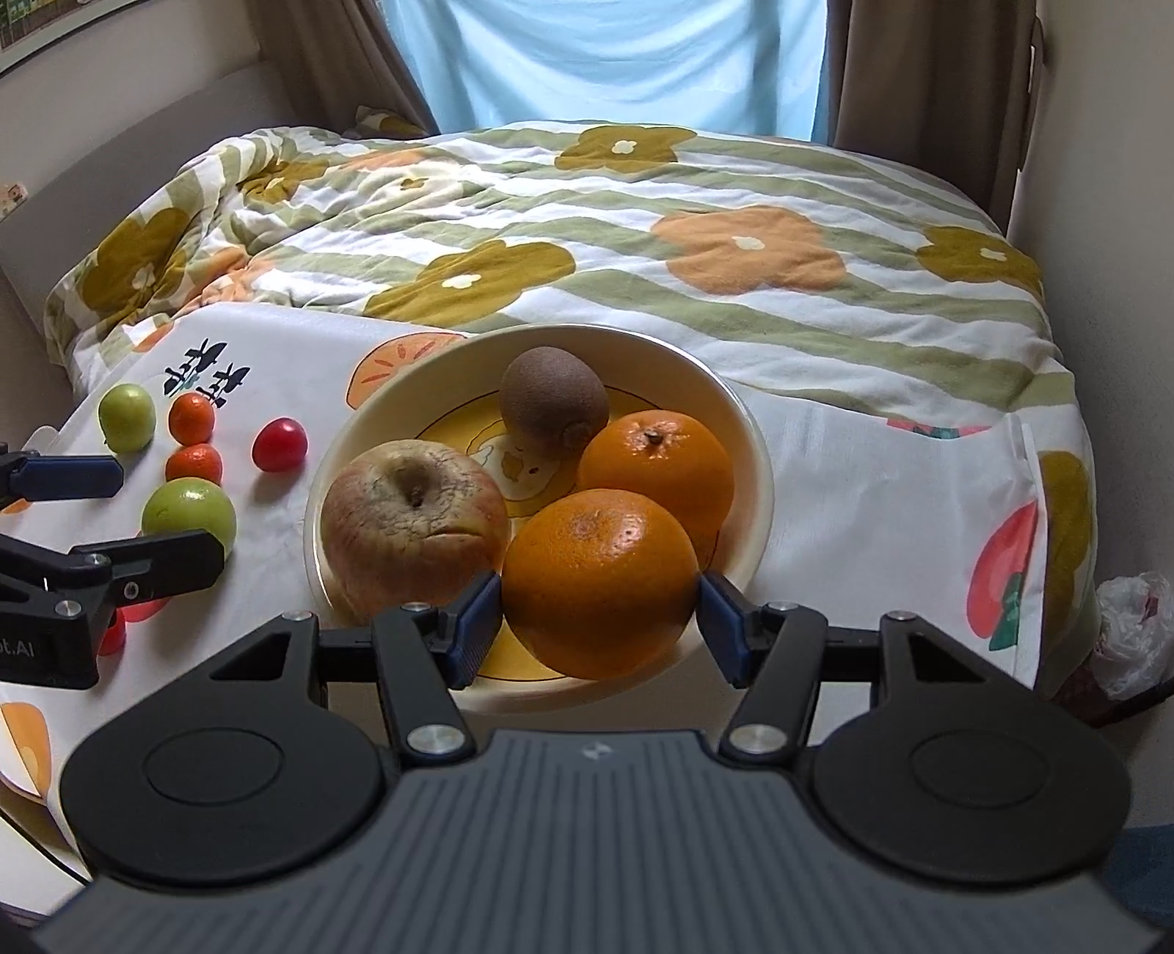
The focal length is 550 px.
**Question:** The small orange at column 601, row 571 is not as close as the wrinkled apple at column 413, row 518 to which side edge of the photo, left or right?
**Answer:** Left.

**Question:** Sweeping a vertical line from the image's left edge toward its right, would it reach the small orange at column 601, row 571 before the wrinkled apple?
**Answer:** No.

